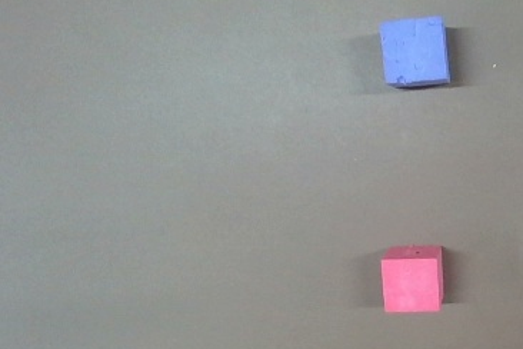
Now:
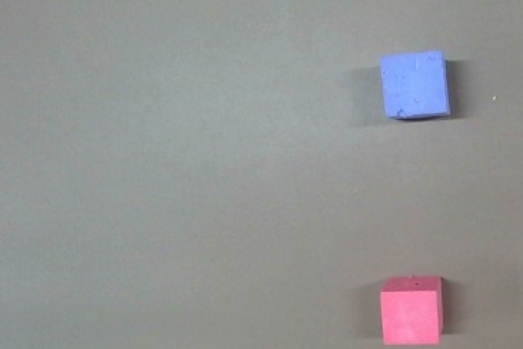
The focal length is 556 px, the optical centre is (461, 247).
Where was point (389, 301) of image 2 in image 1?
[390, 269]
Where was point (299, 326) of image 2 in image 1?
[300, 296]
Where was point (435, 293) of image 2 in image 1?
[435, 262]
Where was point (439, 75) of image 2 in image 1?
[439, 41]
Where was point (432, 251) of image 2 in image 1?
[432, 220]
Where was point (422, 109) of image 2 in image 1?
[422, 76]
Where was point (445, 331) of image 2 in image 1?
[445, 299]
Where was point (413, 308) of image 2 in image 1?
[414, 276]
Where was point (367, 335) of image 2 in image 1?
[368, 303]
